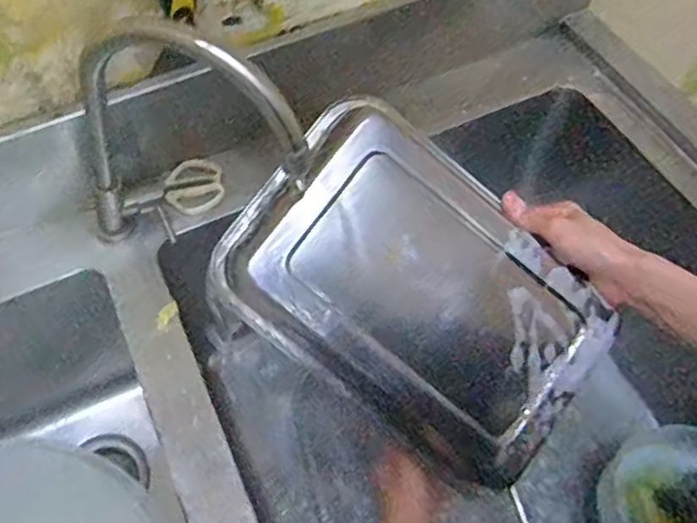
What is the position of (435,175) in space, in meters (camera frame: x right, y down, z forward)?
(0.066, -0.067, 0.507)

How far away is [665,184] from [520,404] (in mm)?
324

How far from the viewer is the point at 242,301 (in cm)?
51.2

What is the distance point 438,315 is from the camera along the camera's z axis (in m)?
0.499

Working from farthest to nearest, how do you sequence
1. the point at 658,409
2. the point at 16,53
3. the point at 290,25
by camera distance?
the point at 658,409
the point at 290,25
the point at 16,53

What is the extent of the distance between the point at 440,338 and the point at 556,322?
0.091 meters

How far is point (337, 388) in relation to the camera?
20.75 inches

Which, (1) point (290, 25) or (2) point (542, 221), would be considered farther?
(1) point (290, 25)

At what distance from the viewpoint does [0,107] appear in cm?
51.3

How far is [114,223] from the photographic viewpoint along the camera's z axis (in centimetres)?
60.9

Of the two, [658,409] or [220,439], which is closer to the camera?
[220,439]

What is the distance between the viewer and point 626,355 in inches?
32.39

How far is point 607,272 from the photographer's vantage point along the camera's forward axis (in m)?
0.506

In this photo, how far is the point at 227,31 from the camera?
56.6 centimetres

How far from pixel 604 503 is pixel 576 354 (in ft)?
0.868

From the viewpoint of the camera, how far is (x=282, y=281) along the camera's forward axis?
47.9 cm

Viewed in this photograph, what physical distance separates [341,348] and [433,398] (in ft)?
0.254

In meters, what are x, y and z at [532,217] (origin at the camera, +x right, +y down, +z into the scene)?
(0.144, -0.036, 0.530)

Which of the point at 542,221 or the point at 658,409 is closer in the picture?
the point at 542,221

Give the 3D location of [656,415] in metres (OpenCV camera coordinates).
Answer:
(0.353, 0.176, 0.800)

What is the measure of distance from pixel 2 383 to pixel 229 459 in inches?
16.39

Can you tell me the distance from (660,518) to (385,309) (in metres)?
0.386

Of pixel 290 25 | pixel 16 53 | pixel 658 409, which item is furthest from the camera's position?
pixel 658 409
